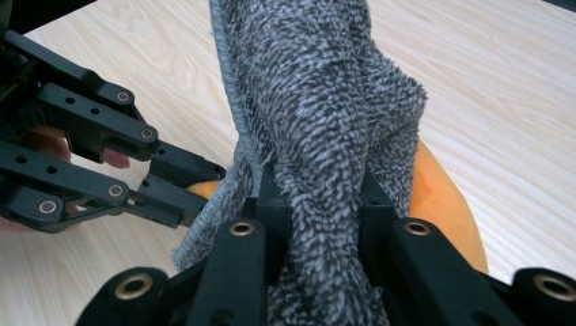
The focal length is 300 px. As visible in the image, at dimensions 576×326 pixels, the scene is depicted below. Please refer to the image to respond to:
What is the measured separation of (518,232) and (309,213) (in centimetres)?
20.9

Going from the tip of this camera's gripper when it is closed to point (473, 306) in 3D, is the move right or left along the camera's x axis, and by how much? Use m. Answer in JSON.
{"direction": "right", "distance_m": 0.022}

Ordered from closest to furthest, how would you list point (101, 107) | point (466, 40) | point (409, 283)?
point (409, 283), point (101, 107), point (466, 40)

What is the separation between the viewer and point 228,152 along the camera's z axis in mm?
255

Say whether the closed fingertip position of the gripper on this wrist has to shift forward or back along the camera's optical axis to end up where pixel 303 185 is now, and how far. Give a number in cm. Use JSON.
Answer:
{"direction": "back", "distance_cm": 3.2}

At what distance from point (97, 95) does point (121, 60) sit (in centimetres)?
22.2

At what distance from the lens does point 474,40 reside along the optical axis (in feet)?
1.011

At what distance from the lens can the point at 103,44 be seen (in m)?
0.340

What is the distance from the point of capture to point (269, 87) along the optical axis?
0.090m

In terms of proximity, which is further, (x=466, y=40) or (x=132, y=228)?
(x=466, y=40)

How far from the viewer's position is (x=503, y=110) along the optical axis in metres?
0.261

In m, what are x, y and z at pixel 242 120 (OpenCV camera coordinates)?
(-0.016, -0.015, 0.104)

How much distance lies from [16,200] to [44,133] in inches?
1.94

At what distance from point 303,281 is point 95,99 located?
132mm

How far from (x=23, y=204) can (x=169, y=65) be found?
0.246 meters

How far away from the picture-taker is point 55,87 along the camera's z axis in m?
0.129

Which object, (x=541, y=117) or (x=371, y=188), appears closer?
(x=371, y=188)

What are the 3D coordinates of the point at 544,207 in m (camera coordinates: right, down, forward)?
(0.189, 0.032, 0.215)

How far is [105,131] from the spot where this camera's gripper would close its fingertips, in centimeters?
9.8

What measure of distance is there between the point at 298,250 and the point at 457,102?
25.9cm

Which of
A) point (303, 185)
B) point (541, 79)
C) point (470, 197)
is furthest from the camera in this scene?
point (541, 79)

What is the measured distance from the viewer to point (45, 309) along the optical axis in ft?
0.655

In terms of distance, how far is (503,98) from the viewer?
0.267 meters

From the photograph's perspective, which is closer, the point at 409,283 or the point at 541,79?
the point at 409,283

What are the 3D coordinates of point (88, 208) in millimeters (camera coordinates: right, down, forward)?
(-80, 18, 119)

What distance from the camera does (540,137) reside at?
0.245 metres

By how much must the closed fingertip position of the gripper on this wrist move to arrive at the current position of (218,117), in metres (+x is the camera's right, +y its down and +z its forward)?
(-0.073, -0.052, 0.163)
